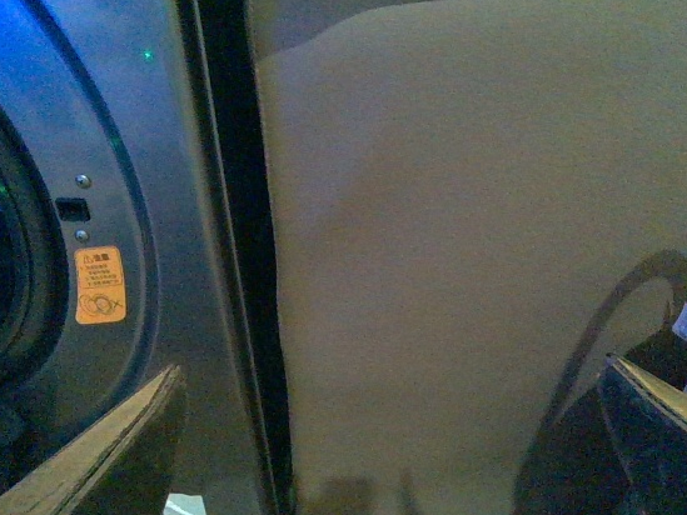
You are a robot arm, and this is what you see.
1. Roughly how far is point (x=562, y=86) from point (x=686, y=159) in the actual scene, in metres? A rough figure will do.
Roughly 0.09 m.
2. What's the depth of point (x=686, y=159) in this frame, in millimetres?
Maybe 292 mm.
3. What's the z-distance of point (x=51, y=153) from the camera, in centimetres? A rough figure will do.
Estimated at 30 cm.
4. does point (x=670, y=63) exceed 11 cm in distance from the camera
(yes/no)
Yes
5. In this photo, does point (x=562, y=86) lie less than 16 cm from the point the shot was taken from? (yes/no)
No
